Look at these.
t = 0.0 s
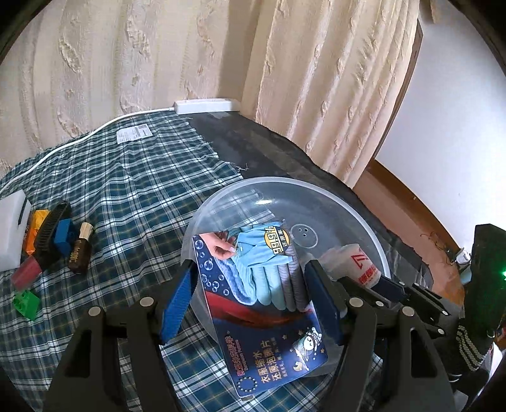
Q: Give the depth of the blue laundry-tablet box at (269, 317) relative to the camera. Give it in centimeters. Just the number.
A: 9.3
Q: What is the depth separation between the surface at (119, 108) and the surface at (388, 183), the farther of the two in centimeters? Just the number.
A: 169.0
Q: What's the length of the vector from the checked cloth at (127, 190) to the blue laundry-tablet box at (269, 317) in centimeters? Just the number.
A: 24.6
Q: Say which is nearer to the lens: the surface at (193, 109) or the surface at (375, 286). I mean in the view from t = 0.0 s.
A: surface at (375, 286)
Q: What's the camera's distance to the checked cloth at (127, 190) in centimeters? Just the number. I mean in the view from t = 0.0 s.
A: 23.3
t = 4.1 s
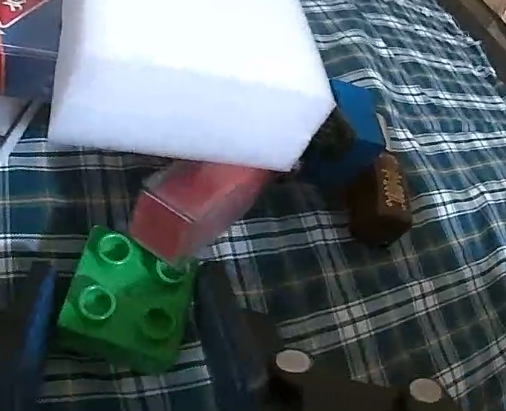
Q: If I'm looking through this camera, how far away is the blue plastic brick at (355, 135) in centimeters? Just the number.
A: 16.5
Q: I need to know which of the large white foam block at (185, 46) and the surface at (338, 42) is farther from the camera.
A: surface at (338, 42)
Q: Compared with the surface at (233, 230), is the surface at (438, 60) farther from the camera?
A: Yes
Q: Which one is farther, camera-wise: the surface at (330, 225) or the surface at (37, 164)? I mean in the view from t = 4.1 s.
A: surface at (330, 225)
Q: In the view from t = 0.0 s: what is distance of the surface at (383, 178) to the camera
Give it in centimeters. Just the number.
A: 207.4
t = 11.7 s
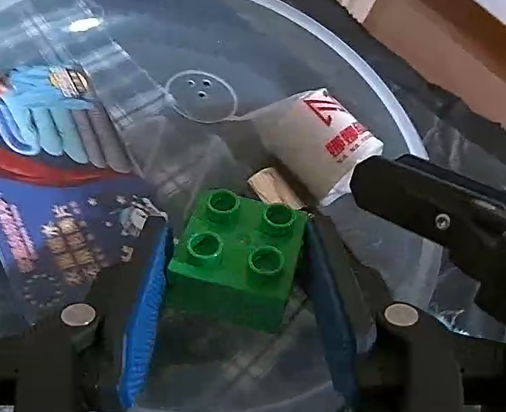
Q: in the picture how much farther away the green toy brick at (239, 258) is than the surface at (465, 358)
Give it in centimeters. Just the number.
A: 4.0
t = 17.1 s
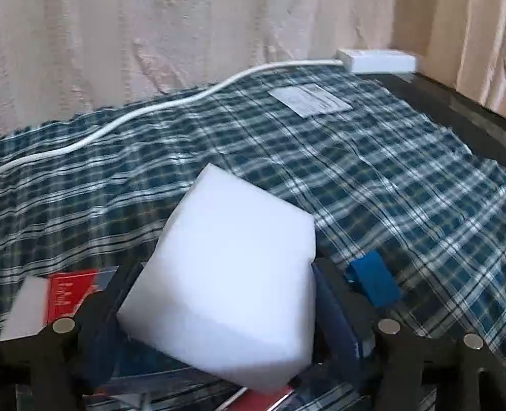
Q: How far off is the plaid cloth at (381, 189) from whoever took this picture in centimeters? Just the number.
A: 24.5
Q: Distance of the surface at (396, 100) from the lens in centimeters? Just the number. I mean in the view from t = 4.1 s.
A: 25.3
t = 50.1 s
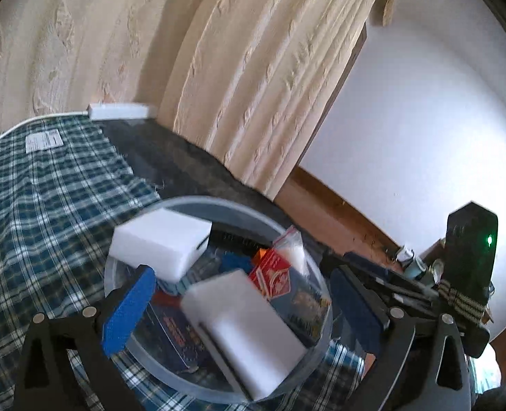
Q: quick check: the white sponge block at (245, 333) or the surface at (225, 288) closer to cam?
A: white sponge block at (245, 333)
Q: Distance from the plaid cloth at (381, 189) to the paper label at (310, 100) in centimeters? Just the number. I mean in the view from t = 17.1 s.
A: 17.5
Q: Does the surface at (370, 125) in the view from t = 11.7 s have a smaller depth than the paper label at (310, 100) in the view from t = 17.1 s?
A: Yes
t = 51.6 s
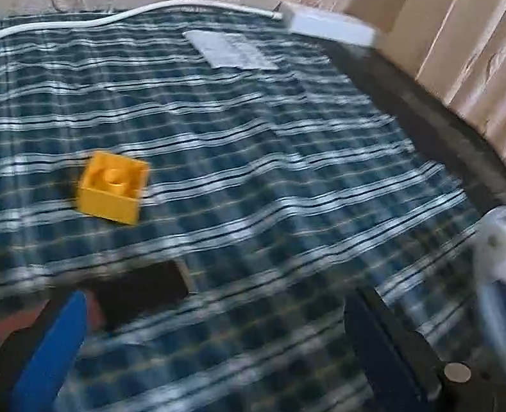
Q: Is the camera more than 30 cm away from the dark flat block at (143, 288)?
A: No
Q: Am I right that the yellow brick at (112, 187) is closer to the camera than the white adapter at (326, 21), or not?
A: Yes
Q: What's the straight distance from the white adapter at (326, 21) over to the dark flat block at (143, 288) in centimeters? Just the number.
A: 46.8
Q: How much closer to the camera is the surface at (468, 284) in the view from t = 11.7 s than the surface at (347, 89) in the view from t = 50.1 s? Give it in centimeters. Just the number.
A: 176.3
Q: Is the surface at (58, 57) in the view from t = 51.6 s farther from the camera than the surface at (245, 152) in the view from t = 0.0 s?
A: No
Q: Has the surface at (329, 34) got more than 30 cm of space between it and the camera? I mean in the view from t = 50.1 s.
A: Yes
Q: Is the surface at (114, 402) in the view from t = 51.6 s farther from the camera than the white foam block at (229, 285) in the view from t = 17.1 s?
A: Yes
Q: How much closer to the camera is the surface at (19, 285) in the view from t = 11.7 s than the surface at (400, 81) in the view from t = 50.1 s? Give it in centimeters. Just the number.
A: 152.5
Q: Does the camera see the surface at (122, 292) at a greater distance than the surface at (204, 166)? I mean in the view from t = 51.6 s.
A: No
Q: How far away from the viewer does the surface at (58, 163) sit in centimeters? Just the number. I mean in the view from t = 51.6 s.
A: 21.6
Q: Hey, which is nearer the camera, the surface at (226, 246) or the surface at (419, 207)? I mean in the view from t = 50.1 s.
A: surface at (226, 246)
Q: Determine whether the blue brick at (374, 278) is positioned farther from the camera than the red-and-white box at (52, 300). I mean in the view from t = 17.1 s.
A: Yes
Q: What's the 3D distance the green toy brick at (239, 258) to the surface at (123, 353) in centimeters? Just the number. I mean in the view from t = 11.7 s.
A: 4.6
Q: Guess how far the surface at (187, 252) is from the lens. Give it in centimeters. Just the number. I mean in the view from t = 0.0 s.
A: 15.6
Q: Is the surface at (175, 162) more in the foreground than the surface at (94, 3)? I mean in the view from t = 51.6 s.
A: Yes
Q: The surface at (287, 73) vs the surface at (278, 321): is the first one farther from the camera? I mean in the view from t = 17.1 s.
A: Yes
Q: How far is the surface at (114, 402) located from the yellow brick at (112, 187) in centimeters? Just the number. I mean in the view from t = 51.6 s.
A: 10.7
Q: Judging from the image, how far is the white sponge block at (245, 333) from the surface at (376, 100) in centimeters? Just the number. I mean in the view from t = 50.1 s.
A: 256.9
